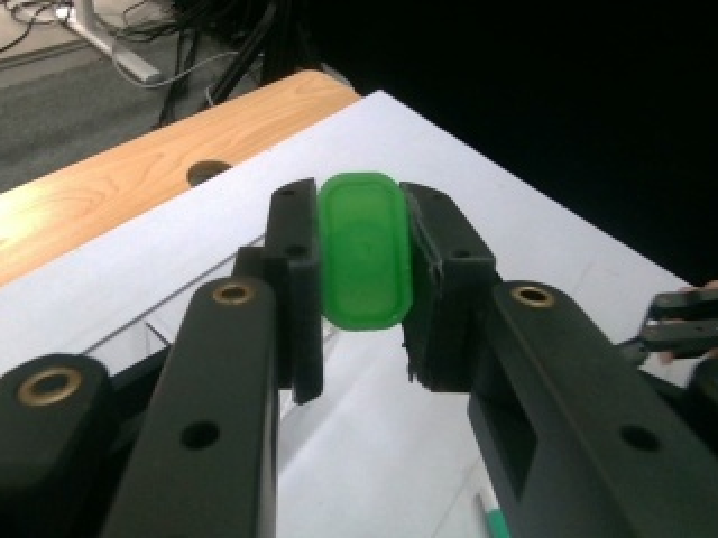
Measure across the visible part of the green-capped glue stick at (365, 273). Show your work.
Actual size ≈ 3.1 cm
Edges: (365, 173), (365, 330)
Size in pixels = 330 − 173 = 157 px
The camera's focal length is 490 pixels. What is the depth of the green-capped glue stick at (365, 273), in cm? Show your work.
Depth = focal length × actual size ÷ size in pixels = 490 × 3.1 ÷ 157 = 9.7 cm
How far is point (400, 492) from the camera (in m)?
0.286
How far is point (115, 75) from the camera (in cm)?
159.9
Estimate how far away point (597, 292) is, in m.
0.444
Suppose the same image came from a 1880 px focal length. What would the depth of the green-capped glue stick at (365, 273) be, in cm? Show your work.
Depth = focal length × actual size ÷ size in pixels = 1880 × 3.1 ÷ 157 = 37.1 cm
